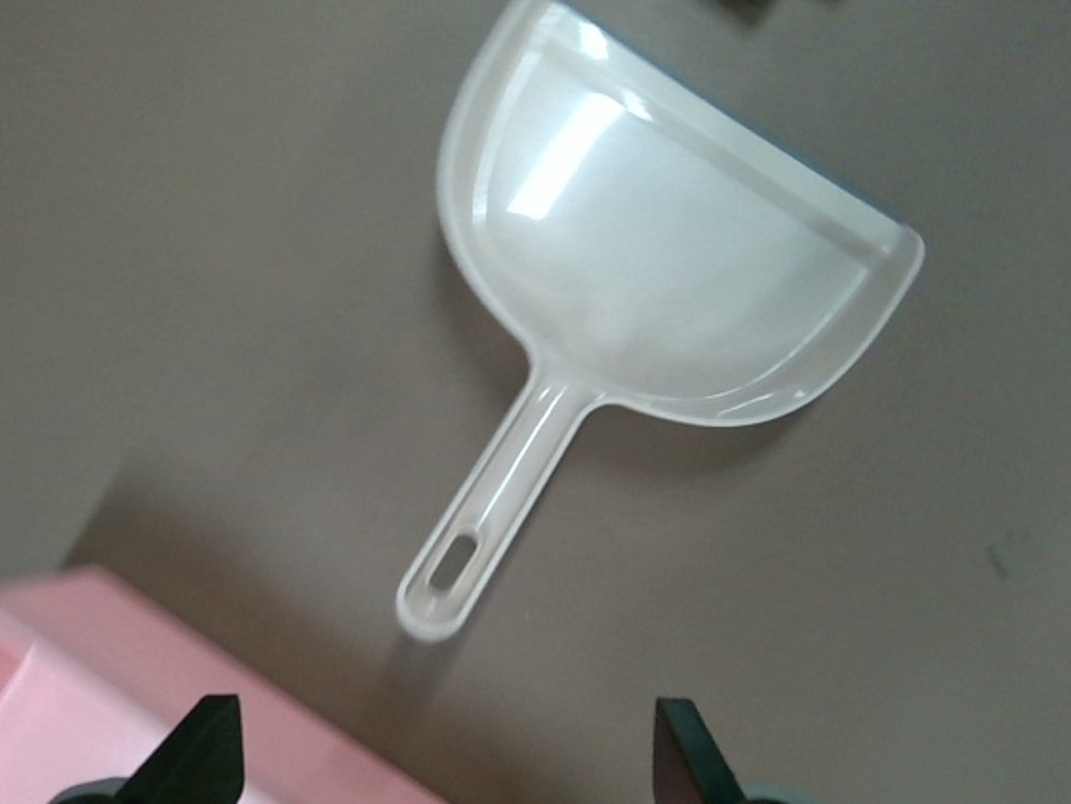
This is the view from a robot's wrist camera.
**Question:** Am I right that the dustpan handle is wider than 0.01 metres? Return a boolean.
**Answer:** True

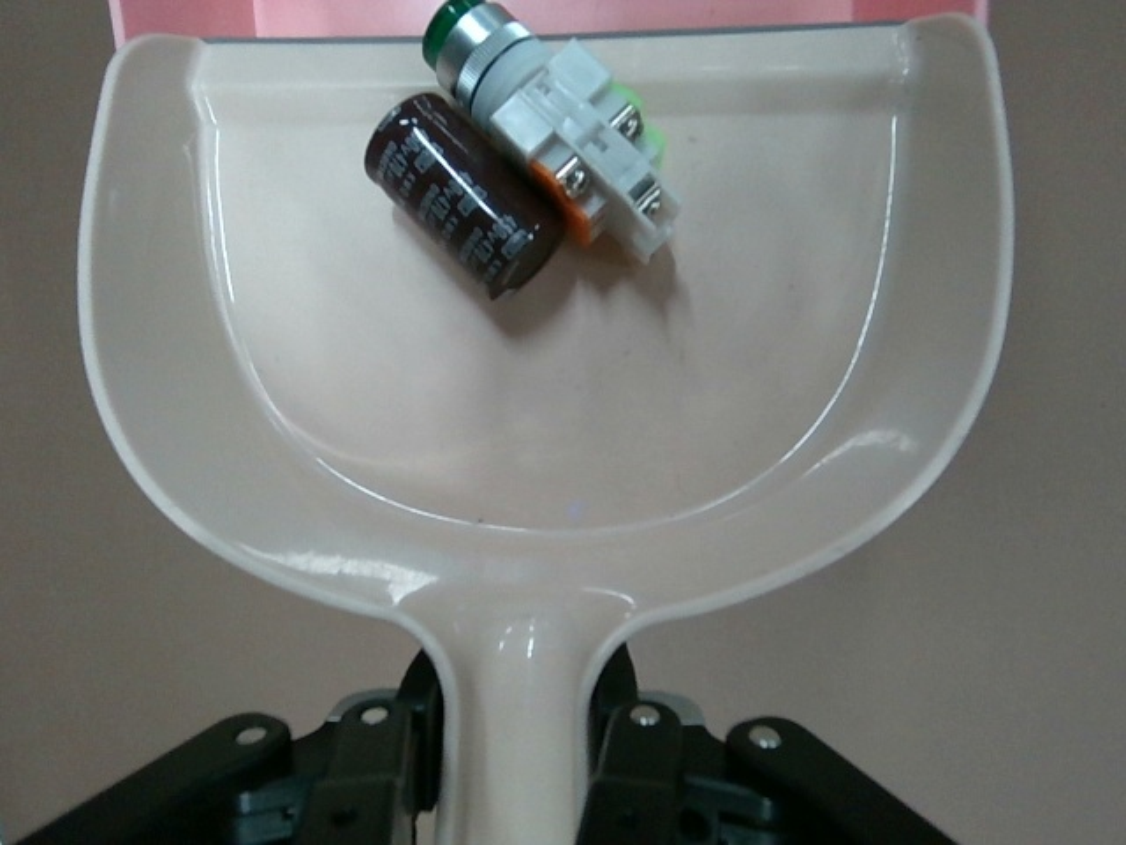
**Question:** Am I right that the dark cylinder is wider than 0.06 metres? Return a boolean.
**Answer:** False

